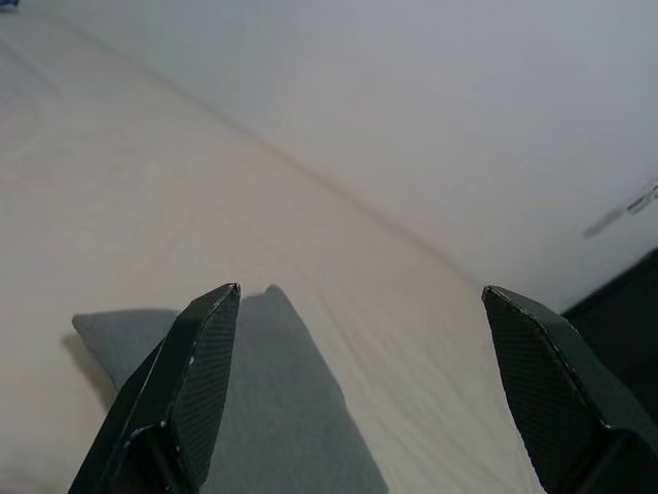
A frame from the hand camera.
**From the camera's point of view, is the surface at [314, 342] or the surface at [339, 122] farther away?**
surface at [339, 122]

**Depth estimate for the surface at [562, 420], please. Report lengths in metres. Leave out the unit.**
0.076

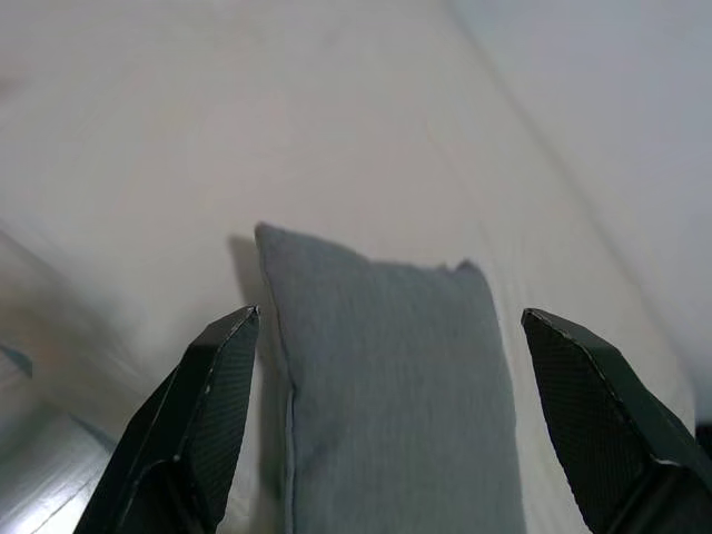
**From the camera's point of view, is the surface at [602, 179] or the surface at [666, 414] farther away?**
surface at [602, 179]

**Depth estimate for the surface at [393, 155], please. Report lengths in metres. Leave out the unit.**
0.522

